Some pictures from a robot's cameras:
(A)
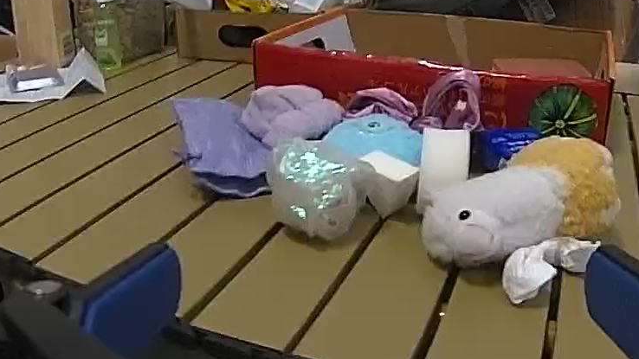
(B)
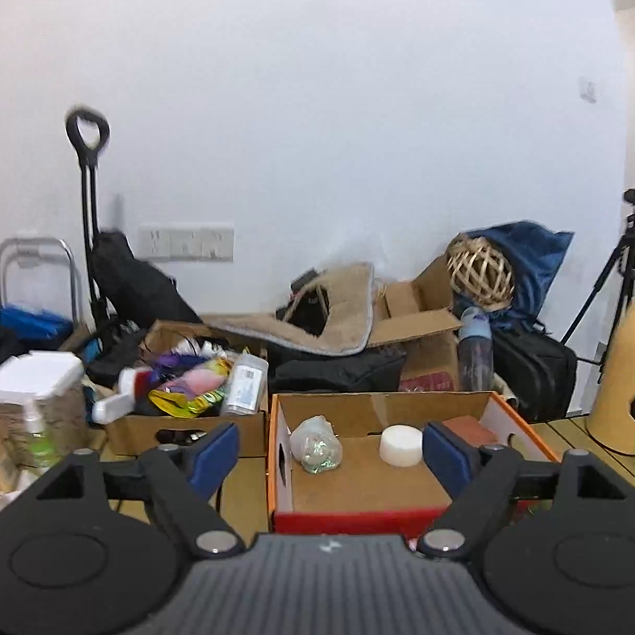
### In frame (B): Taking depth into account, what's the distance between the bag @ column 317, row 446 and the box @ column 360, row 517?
Roughly 5.6 in.

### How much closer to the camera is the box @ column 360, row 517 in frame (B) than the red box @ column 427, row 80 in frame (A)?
9.1 in.

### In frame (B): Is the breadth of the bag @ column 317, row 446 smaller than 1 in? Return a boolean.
False

